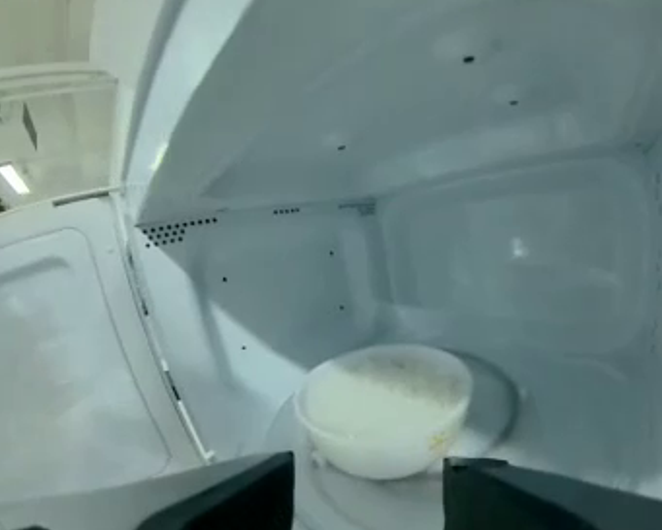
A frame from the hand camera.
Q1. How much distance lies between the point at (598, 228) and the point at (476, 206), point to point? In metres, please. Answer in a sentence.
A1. As the crow flies, the point at (598, 228) to the point at (476, 206) is 0.110 metres.

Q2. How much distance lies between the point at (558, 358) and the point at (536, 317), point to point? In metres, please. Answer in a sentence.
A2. As the crow flies, the point at (558, 358) to the point at (536, 317) is 0.042 metres.

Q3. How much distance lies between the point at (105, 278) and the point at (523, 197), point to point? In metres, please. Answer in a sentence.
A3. As the crow flies, the point at (105, 278) to the point at (523, 197) is 0.330 metres.

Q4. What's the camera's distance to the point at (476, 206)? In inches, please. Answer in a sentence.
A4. From where the picture was taken, the point at (476, 206) is about 10.2 inches away.

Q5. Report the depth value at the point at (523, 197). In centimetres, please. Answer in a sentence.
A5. The point at (523, 197) lies at roughly 22.4 centimetres from the camera.

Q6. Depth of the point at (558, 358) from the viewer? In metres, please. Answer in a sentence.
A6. The distance from the camera to the point at (558, 358) is 0.198 metres.

